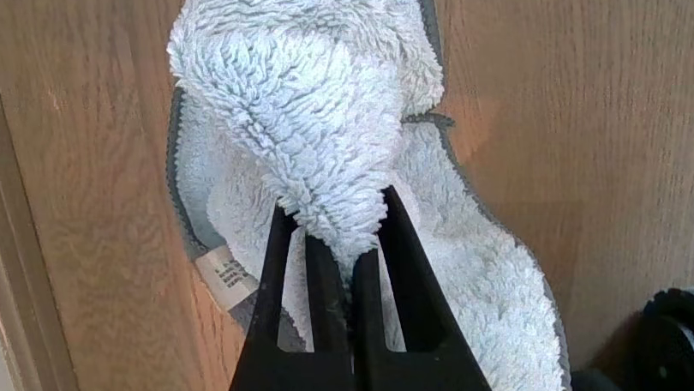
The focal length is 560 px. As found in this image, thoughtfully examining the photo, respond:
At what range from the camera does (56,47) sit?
440mm

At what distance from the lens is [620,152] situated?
19.75 inches

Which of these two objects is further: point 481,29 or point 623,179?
point 623,179

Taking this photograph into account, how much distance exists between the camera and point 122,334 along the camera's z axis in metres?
0.561

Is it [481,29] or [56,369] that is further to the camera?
[56,369]

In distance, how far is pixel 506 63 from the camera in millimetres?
465

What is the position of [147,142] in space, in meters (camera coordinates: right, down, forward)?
(-0.177, -0.047, 0.479)

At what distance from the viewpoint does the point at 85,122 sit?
1.529ft

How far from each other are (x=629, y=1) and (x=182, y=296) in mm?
465

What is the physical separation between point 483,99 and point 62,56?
0.351 metres

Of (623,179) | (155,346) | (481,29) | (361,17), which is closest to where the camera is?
(361,17)

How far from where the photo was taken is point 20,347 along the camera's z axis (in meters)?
0.483

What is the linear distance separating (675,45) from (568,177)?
128 mm

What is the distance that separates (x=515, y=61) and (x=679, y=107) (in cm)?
14.6

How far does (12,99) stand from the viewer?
1.487 ft

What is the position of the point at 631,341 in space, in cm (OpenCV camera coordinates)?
(28.1, 14.6, 57.9)

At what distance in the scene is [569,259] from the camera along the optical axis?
539 mm

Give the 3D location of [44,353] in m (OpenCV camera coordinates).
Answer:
(-0.302, 0.158, 0.521)

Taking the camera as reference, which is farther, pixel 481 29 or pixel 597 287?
pixel 597 287

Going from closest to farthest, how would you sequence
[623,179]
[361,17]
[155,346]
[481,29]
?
[361,17] → [481,29] → [623,179] → [155,346]

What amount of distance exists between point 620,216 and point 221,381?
1.405ft

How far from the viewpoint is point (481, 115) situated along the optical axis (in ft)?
1.576

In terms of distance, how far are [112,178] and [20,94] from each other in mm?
105
